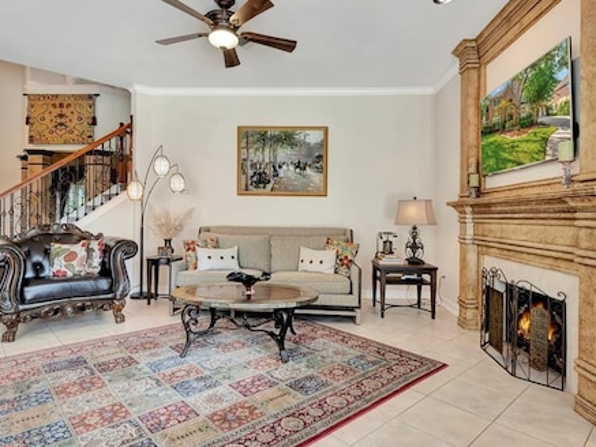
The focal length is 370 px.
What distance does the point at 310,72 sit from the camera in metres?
4.50

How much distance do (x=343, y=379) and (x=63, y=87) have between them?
7860 millimetres

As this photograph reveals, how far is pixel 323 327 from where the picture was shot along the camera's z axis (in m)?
3.75

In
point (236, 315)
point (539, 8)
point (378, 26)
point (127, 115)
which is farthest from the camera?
point (127, 115)

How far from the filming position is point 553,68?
2.46m

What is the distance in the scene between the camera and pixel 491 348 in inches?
128

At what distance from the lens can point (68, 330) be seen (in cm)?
360

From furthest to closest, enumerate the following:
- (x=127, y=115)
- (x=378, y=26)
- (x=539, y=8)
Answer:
(x=127, y=115) → (x=378, y=26) → (x=539, y=8)

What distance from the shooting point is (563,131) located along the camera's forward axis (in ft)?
7.69

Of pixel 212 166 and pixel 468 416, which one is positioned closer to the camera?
pixel 468 416

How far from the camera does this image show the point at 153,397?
7.54ft

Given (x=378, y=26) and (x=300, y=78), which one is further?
(x=300, y=78)

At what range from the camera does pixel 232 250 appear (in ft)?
14.7

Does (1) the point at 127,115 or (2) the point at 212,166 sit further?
(1) the point at 127,115

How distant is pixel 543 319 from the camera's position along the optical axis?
2.69 meters

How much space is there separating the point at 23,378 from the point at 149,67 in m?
3.55

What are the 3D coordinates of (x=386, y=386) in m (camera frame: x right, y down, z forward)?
(0.59, 1.09, 2.50)

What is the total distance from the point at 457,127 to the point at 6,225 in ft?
22.7

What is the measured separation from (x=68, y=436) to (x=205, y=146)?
4.05m

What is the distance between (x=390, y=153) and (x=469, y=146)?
1400 millimetres

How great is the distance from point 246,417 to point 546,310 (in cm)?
219

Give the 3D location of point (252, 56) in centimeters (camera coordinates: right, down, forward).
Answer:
(-51, -188, 405)

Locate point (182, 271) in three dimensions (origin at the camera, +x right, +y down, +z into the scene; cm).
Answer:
(-132, 54, 414)
